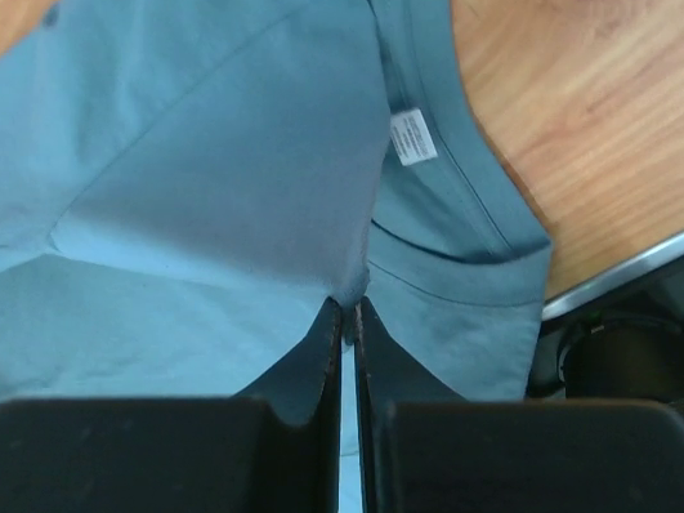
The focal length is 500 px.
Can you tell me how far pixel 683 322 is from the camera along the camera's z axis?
0.242m

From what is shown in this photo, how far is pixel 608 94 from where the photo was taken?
0.693ft

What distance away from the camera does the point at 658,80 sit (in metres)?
0.202

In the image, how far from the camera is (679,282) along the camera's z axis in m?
0.237

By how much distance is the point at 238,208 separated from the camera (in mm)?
216

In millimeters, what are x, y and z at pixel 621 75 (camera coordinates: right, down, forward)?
(120, -78, 206)

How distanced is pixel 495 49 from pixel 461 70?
0.017m

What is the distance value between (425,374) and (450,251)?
190mm

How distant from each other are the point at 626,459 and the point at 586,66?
21.9cm

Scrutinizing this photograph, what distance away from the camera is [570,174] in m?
0.233

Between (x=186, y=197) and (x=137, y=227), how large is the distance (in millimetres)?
28

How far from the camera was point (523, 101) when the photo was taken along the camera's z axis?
0.224 metres

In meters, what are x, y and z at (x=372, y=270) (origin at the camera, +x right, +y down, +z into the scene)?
(0.018, 0.008, 0.294)

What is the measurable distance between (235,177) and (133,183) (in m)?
0.058

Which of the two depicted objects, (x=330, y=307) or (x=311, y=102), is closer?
(x=330, y=307)

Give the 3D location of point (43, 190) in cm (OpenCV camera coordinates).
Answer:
(-16.4, -3.7, 27.4)

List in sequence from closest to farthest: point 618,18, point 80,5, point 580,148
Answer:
point 618,18 < point 580,148 < point 80,5

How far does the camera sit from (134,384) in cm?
43.1

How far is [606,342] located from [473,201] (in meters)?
0.092

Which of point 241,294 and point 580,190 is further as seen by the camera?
point 241,294

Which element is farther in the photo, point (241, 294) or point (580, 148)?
point (241, 294)

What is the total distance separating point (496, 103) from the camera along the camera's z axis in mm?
229

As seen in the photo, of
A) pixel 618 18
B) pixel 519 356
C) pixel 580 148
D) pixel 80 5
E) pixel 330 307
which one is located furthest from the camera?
pixel 519 356
